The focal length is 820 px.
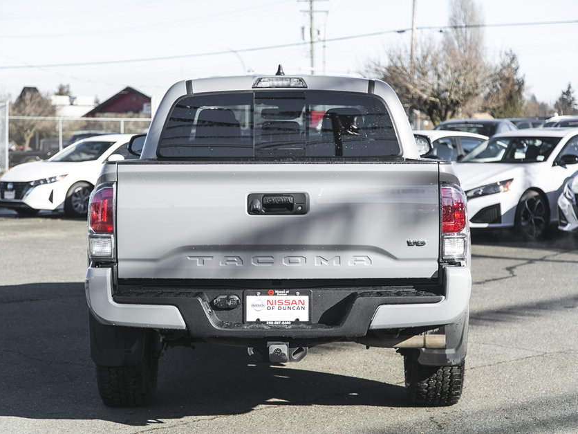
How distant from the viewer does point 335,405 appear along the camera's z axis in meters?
4.90

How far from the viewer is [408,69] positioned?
139 ft

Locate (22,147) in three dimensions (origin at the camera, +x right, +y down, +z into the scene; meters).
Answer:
(-15.37, -4.03, 46.95)

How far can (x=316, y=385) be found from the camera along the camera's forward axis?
536cm

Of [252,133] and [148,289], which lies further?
[252,133]

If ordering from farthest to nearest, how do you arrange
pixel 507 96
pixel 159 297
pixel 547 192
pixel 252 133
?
pixel 507 96
pixel 547 192
pixel 252 133
pixel 159 297

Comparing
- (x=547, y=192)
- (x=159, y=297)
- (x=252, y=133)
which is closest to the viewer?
(x=159, y=297)

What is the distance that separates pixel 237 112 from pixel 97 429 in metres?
2.18

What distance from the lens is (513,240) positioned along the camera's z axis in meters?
12.5

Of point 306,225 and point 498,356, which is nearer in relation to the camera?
point 306,225

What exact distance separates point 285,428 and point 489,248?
26.0ft

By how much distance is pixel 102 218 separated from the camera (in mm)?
4140

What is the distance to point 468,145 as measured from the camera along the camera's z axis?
51.5 feet

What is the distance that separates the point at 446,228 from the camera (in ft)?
13.6

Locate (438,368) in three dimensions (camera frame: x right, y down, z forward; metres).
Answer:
(0.85, 0.86, 4.64)

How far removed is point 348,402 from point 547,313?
3259mm

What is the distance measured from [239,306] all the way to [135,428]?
0.96 metres

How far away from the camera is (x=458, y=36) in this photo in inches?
1998

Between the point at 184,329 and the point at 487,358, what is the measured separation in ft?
9.11

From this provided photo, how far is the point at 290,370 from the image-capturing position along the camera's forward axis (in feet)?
18.9

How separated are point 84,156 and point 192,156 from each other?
458 inches

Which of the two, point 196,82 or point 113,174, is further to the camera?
point 196,82

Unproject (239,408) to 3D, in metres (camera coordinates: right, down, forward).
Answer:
(-0.29, 1.13, 4.86)
